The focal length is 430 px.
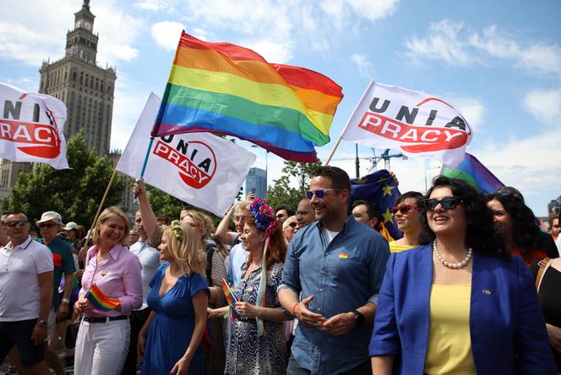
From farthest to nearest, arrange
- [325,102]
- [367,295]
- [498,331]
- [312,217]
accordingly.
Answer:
1. [325,102]
2. [312,217]
3. [367,295]
4. [498,331]

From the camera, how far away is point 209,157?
689 cm

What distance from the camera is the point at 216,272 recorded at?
482 cm

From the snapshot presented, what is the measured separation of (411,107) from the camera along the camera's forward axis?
6.53 meters

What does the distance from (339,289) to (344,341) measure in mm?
343

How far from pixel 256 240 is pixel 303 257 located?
93 centimetres

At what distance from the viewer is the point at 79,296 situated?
14.2 feet

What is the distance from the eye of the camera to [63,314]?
18.7 ft

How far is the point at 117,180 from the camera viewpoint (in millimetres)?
34219

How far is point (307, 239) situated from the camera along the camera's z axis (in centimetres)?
333

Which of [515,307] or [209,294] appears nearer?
[515,307]

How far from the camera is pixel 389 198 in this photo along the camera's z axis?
691 cm

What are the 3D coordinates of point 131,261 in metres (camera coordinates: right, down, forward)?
(-1.57, 0.78, 4.49)

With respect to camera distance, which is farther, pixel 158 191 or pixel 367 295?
pixel 158 191

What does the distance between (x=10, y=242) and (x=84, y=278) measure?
1.53m

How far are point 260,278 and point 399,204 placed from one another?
1.64 meters

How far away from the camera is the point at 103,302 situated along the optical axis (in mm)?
4094

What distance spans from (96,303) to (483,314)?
11.2 ft

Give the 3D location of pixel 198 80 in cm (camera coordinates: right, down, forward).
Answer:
(-106, -137, 550)

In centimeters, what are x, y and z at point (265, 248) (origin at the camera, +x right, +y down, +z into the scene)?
(-14, 56, 392)

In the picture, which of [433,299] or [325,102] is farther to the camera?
[325,102]

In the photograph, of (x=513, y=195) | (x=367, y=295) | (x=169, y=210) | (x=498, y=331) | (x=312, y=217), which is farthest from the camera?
(x=169, y=210)

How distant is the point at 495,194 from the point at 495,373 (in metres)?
2.10
